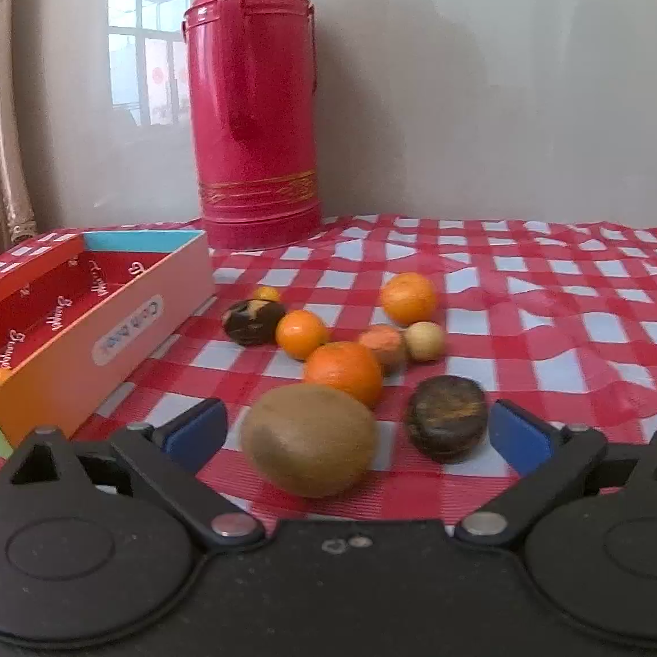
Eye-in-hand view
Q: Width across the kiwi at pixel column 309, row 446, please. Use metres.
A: 0.059m
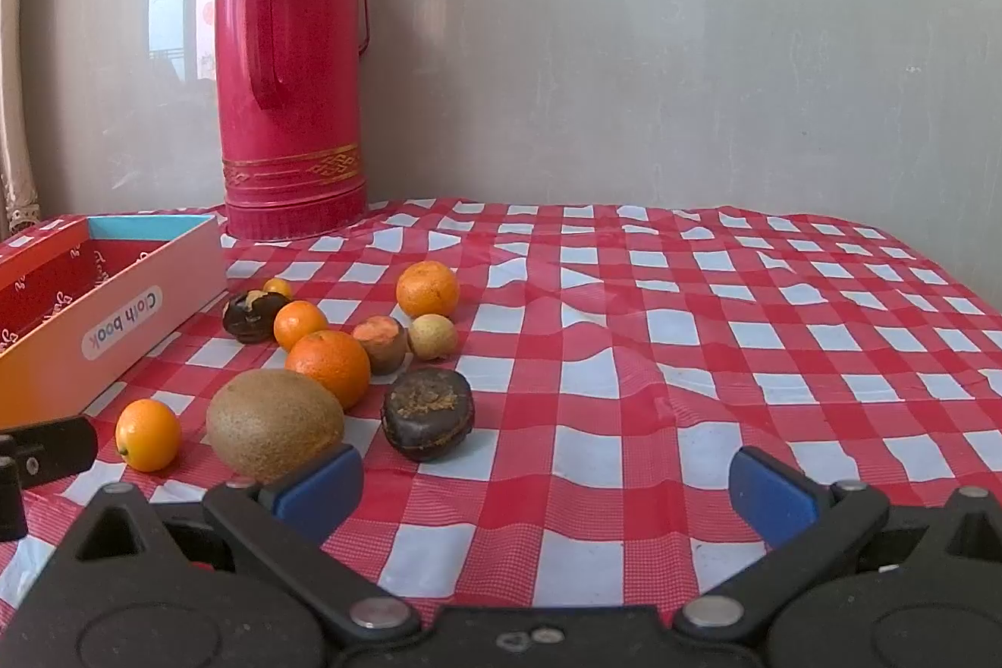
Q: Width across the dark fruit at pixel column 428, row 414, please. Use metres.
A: 0.040m
